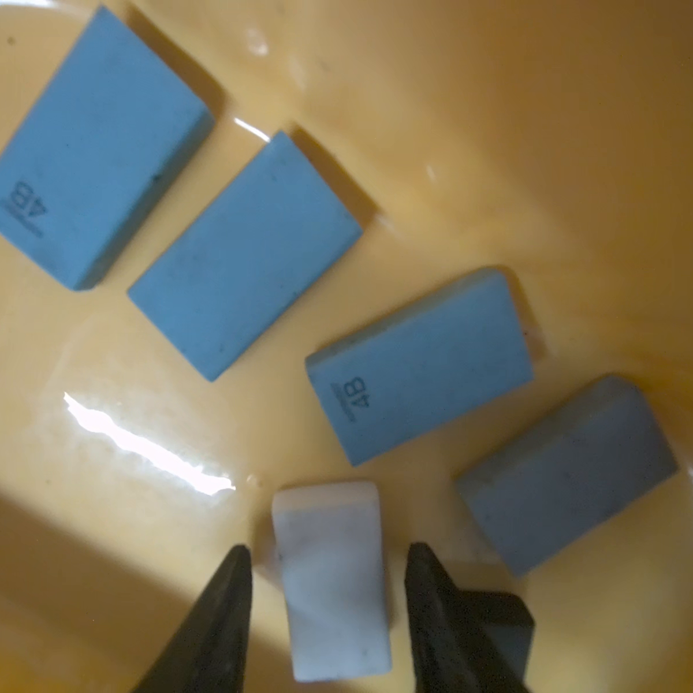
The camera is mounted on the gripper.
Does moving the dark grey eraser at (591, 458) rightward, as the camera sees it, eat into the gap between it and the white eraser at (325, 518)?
no
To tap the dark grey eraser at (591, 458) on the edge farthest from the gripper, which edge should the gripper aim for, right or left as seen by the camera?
right
